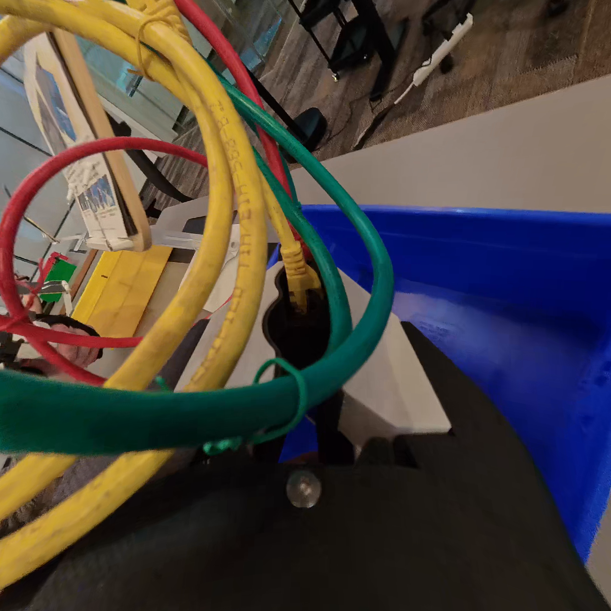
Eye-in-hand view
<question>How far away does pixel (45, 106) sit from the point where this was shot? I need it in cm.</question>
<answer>Around 34.6 centimeters.</answer>
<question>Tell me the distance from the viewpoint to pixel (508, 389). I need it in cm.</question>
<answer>I'd estimate 19.2 centimeters.</answer>
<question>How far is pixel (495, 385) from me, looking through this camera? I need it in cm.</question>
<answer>Looks like 19.7 centimeters.</answer>
